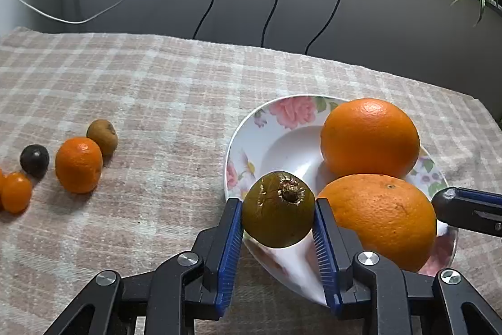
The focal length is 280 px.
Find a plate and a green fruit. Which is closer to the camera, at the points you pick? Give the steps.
Plate: pixel (279, 135), depth ≈ 21.1 cm
Green fruit: pixel (277, 213), depth ≈ 10.6 cm
Depths: 10.6 < 21.1
Closer: green fruit
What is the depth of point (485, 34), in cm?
47.5
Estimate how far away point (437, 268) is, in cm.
14.4
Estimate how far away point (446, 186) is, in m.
0.197
